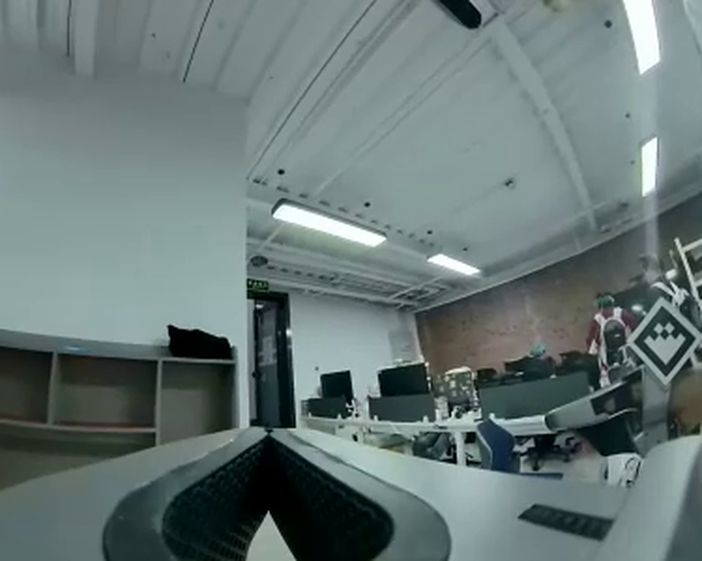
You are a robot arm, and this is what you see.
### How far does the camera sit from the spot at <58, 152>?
67.1 cm.

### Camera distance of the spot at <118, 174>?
84.6 cm.

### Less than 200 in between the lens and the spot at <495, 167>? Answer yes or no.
Yes.

